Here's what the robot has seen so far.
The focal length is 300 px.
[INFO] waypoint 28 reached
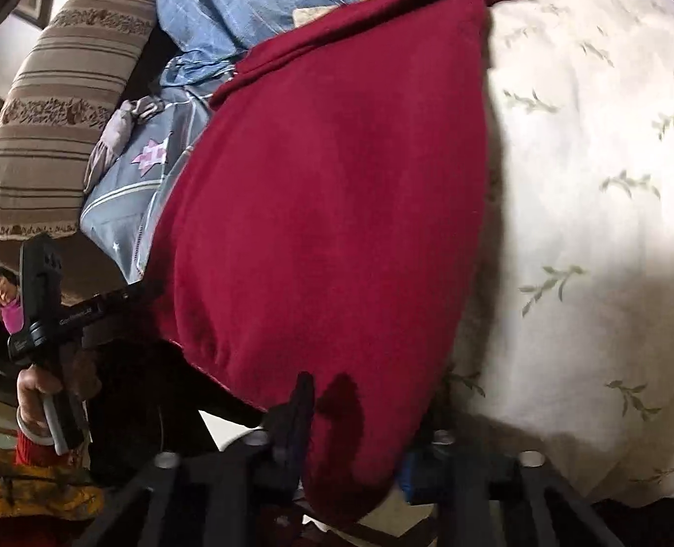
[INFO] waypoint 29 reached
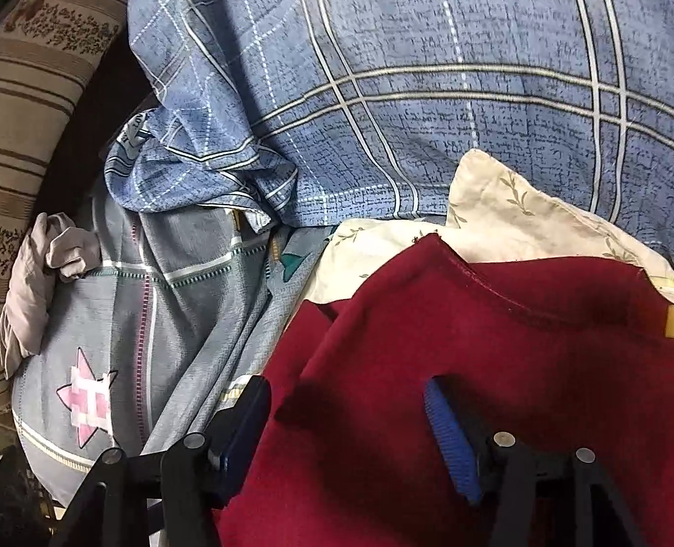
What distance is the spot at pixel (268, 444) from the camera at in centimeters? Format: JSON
{"estimate_cm": 10.7}
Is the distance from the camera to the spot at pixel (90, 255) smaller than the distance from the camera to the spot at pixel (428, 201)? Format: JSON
{"estimate": false}
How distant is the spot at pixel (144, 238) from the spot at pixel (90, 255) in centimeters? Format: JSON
{"estimate_cm": 6.9}
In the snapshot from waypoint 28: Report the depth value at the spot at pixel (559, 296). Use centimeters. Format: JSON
{"estimate_cm": 8.2}
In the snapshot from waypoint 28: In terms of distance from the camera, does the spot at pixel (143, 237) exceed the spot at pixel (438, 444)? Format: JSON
{"estimate": true}
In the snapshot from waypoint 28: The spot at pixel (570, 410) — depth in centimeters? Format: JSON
{"estimate_cm": 7.3}
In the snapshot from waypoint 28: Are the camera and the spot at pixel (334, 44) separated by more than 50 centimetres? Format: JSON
{"estimate": false}
